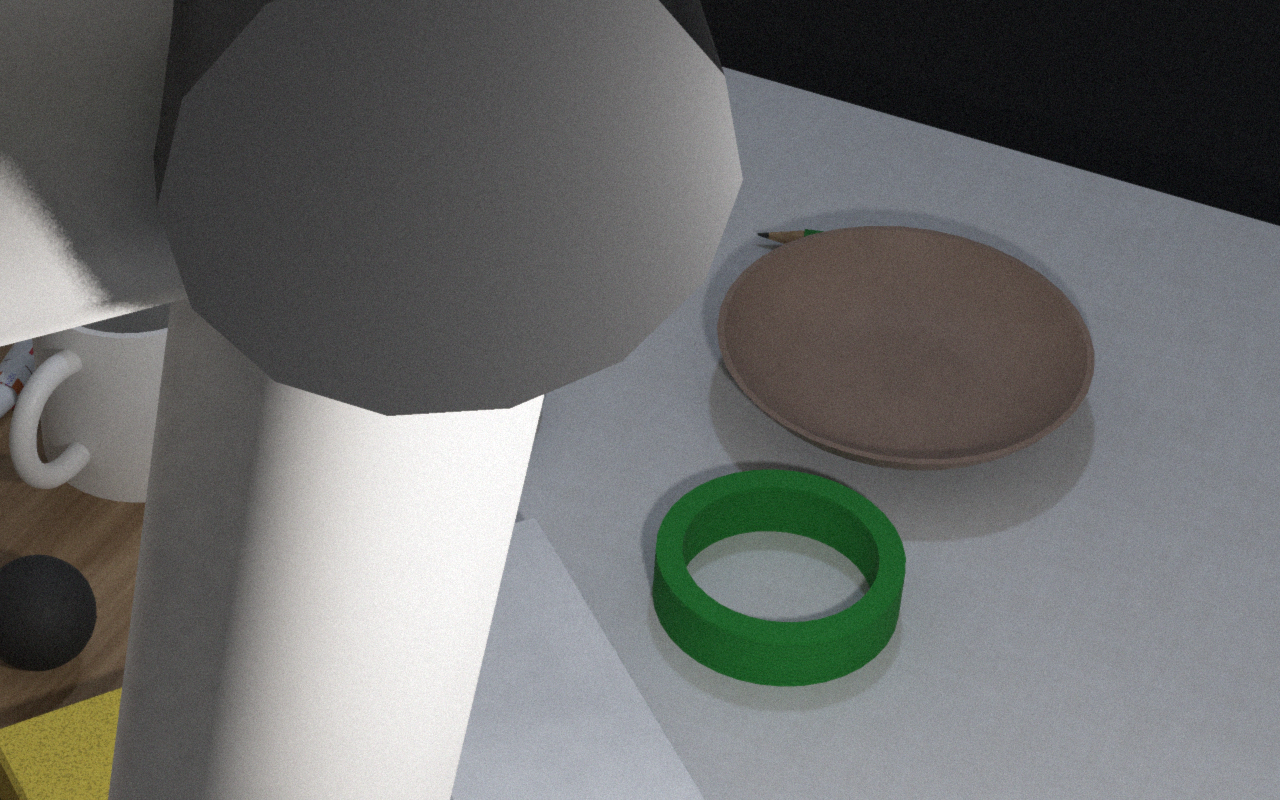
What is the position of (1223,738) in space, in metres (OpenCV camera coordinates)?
(0.218, 0.127, 1.089)

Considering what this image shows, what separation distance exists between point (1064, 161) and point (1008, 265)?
0.316 m

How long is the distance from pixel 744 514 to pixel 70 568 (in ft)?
0.870

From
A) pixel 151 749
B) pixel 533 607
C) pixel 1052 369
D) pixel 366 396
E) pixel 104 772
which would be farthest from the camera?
pixel 1052 369

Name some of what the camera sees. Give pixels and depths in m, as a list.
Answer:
- ball (44, 612): 1.052 m

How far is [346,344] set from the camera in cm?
56.2

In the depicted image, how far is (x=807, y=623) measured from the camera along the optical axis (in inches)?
42.91

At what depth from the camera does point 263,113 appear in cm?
52.4

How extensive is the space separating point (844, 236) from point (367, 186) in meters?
0.745

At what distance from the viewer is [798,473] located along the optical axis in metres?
1.155

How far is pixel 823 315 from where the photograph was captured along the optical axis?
1.260 meters

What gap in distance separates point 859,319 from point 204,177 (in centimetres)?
75.2

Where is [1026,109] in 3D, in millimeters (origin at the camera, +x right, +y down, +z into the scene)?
(206, -155, 1552)

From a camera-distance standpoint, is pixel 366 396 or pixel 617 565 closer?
pixel 366 396

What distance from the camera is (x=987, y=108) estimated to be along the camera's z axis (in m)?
1.561

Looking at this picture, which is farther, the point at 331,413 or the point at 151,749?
the point at 151,749

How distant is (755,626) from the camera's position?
108.7 cm

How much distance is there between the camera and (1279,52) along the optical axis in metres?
1.469
